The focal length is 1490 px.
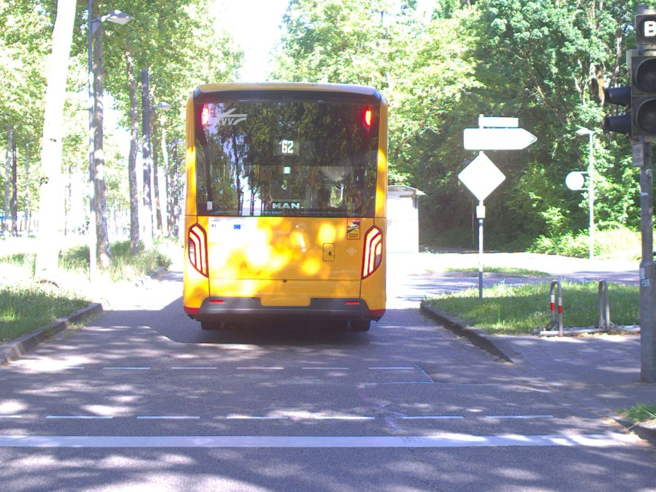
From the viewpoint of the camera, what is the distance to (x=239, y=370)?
15864 millimetres

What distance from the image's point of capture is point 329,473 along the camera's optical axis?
9.35 metres

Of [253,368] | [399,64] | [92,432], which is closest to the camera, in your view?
[92,432]

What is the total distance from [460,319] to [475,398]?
8.91m

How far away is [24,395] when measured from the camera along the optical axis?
13.5 meters

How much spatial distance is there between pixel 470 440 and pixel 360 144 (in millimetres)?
7454

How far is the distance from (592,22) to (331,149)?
128 ft

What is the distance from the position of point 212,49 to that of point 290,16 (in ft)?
39.2

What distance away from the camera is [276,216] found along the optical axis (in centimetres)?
1780

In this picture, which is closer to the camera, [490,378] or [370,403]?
[370,403]

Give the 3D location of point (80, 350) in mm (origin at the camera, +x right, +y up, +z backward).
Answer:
(-2983, -1248, -17933)

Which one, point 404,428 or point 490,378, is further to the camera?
point 490,378

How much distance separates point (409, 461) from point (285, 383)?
479 cm

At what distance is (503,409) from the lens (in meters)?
12.6

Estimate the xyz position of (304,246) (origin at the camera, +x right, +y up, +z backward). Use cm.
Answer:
(-28, -1, -1789)

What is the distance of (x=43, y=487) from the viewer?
8.78 metres

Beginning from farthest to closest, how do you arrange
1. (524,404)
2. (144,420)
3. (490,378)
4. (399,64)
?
(399,64)
(490,378)
(524,404)
(144,420)

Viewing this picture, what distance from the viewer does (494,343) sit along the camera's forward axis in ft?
61.0

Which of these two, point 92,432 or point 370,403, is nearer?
point 92,432

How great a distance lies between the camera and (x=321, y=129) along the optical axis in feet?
58.6

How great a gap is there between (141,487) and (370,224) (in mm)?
9323

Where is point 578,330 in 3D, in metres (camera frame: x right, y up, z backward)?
(3.20, -1.07, -19.07)

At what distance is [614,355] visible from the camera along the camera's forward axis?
16.7 m
